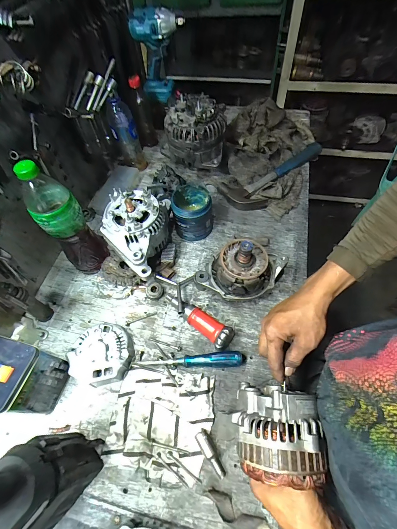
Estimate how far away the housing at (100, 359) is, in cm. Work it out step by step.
Opposite edges: (66, 354), (134, 354)
Actual size parallel to the image plane ≈ 12.7 cm
Apparent size = 134 − 66 = 68 px
Focal length ≈ 260 px
Depth = focal length × actual size / apparent size = 260 × 12.7 / 68 = 48.6 cm
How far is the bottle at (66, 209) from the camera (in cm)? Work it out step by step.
Opposite edges: (15, 163), (102, 263)
Actual size parallel to the image plane ≈ 25.6 cm
Apparent size = √((102 − 15)² + (263 − 163)²) = 133 px
Depth = focal length × actual size / apparent size = 260 × 25.6 / 133 = 50.0 cm
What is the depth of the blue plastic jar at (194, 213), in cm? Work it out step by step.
Opposite edges: (192, 184), (192, 241)
Actual size parallel to the image plane ≈ 13.5 cm
Apparent size = 241 − 184 = 57 px
Depth = focal length × actual size / apparent size = 260 × 13.5 / 57 = 61.6 cm
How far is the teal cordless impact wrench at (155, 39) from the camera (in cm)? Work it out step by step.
Opposite edges: (164, 7), (149, 96)
Actual size parallel to the image plane ≈ 25.2 cm
Apparent size = √((164 − 149)² + (96 − 7)²) = 90 px
Depth = focal length × actual size / apparent size = 260 × 25.2 / 90 = 72.8 cm
